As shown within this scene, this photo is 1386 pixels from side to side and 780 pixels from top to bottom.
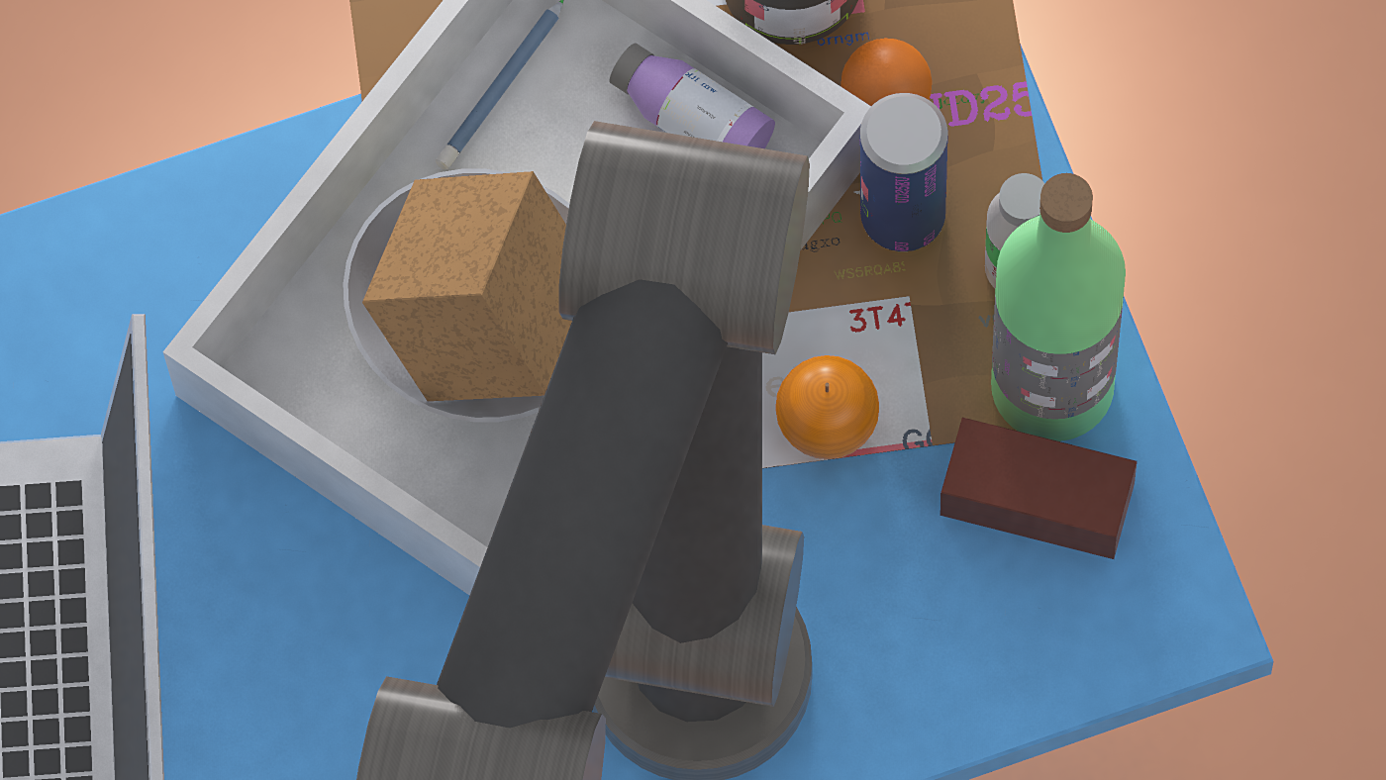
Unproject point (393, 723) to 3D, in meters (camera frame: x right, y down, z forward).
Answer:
(-0.152, 0.169, 3.154)

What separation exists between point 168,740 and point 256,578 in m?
0.115

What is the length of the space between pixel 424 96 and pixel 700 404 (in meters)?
0.733

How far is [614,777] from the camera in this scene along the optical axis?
12.345ft

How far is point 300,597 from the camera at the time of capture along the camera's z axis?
3.809 meters

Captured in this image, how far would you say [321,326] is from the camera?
3.868 meters

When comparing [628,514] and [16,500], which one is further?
[16,500]

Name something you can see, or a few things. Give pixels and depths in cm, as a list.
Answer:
- bottle (1057, 317): 364.8 cm
- box (1038, 488): 377.5 cm

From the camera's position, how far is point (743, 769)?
147.63 inches

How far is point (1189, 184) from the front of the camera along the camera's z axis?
4.789 meters

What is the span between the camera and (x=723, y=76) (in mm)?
3916

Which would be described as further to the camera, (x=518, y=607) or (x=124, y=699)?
(x=124, y=699)

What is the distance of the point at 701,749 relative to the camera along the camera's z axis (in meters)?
3.731

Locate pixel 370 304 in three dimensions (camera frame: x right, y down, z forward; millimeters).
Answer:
(-192, -51, 3713)

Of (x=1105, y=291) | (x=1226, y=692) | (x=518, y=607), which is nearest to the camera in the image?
(x=518, y=607)

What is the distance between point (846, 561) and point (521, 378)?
0.240m

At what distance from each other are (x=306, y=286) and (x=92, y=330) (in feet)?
0.445

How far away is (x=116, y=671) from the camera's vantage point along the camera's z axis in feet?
12.274
